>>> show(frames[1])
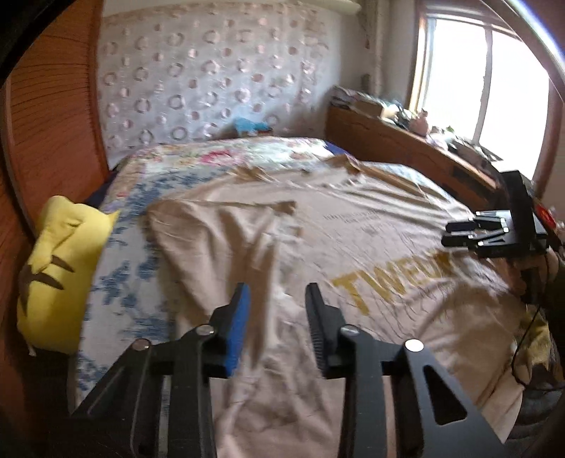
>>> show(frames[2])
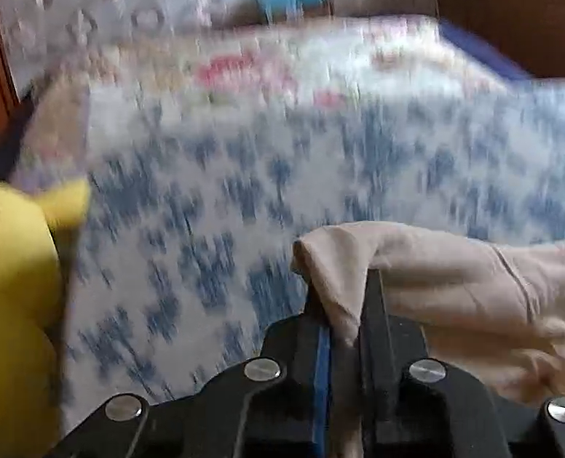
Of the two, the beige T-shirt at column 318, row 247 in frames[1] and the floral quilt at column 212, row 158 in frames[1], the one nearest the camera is the beige T-shirt.
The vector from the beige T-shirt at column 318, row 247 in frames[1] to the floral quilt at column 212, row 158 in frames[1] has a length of 1.057 meters.
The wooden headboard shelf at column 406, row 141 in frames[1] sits 1.324 meters from the camera.
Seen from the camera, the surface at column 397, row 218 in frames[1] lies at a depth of 0.289 meters.
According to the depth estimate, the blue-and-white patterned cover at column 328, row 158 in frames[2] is 0.376 meters from the camera.
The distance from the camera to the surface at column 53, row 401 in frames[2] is 0.432 meters.
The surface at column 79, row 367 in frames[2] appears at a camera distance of 0.235 meters.
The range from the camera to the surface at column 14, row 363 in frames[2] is 0.403 meters.
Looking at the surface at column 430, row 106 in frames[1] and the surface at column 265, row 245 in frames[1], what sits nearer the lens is the surface at column 265, row 245 in frames[1].
